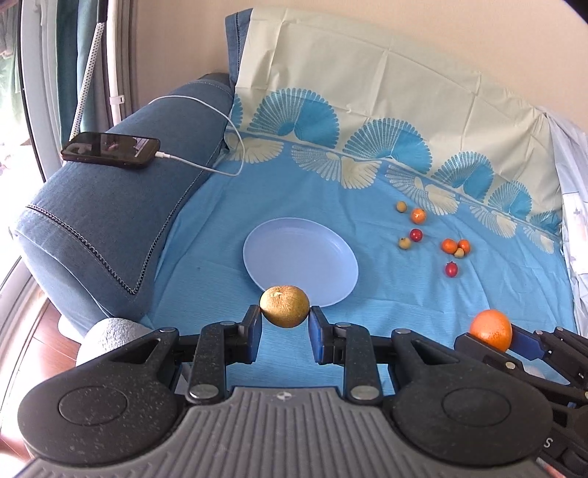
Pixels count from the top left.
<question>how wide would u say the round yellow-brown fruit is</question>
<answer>2.6 cm</answer>
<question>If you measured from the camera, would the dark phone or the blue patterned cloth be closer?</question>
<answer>The dark phone</answer>
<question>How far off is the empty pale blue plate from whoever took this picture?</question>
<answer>46.8 cm</answer>
